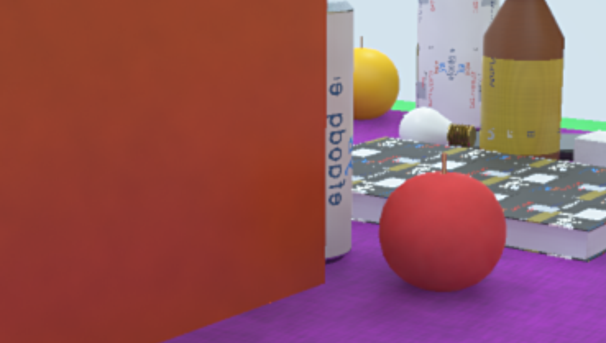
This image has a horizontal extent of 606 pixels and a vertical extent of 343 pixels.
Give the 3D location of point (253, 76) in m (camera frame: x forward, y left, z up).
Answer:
(0.584, 0.022, 0.042)

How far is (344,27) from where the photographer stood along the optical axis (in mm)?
654

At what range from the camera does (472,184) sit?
2.025 feet

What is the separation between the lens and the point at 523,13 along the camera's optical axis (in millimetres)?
874

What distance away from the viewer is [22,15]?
0.482 metres

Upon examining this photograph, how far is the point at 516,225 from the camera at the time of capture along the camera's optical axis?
705mm

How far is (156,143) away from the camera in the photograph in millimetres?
543

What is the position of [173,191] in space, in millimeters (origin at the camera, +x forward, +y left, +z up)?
(554, 54, -8)

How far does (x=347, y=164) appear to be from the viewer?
2.206 feet

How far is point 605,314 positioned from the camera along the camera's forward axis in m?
0.597

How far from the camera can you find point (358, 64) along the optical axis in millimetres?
1072
